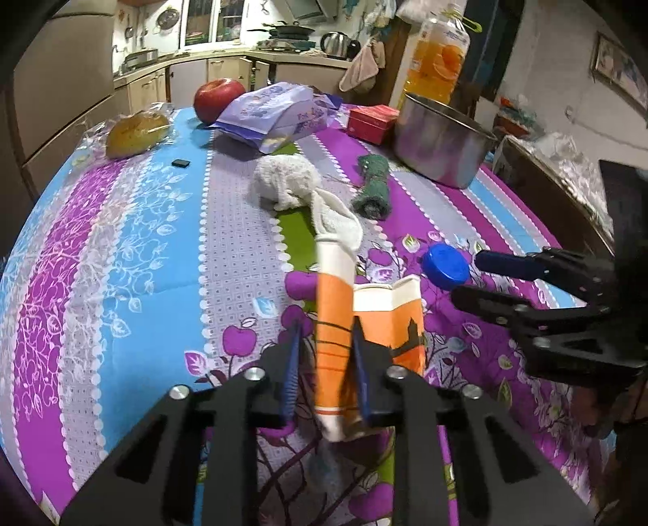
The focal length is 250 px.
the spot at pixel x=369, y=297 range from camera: 13 centimetres
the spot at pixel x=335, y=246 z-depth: 11 centimetres
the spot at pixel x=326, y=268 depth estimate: 10 centimetres
